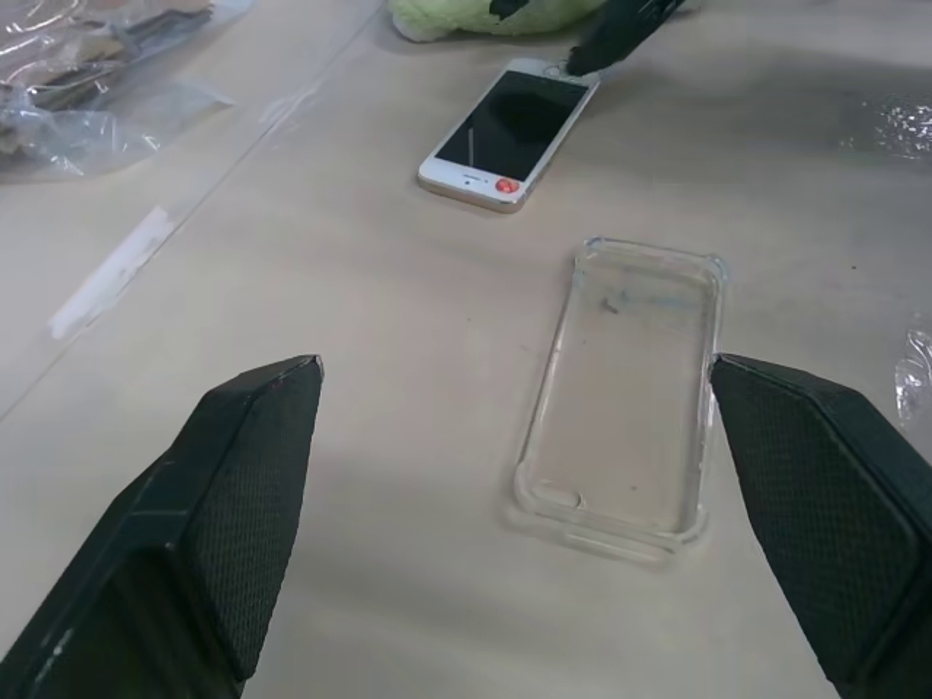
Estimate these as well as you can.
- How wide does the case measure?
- 6.0 cm.
